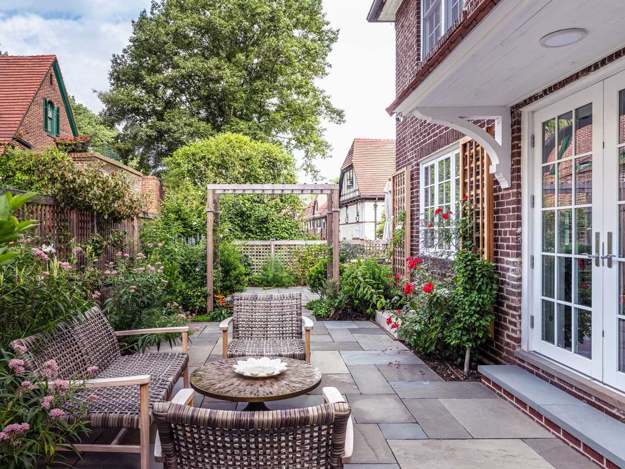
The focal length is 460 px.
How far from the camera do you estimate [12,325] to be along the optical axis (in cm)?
278

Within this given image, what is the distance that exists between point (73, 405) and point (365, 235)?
19519 mm

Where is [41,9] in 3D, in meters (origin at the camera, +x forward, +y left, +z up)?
(20.43, 12.04, 9.98)

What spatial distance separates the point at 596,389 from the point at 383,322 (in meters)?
3.90

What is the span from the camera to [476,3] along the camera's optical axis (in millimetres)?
4795

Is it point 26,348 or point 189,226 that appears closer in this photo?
point 26,348

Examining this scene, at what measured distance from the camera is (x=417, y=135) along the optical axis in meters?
7.03

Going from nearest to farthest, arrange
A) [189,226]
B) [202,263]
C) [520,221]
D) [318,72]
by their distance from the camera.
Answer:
1. [520,221]
2. [202,263]
3. [189,226]
4. [318,72]

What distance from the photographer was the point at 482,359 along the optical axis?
4898 mm

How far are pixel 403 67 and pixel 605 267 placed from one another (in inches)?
211

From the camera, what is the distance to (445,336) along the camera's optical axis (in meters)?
4.72

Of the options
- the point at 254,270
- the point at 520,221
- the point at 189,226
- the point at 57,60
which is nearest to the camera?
the point at 520,221

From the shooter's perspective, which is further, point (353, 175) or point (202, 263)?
point (353, 175)

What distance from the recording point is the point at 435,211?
540 centimetres

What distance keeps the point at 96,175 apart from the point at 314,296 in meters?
5.69

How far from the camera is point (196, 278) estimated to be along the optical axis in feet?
25.9

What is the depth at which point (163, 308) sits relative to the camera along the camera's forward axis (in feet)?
18.3

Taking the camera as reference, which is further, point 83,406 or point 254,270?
point 254,270

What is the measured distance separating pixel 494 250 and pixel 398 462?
8.44 ft

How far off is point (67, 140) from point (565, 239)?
8707 mm

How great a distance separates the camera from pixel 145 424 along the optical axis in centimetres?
263

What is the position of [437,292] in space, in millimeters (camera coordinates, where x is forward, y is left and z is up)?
(4713, -1263, -590)

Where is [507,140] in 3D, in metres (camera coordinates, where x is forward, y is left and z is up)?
(4.37, -1.82, 0.88)
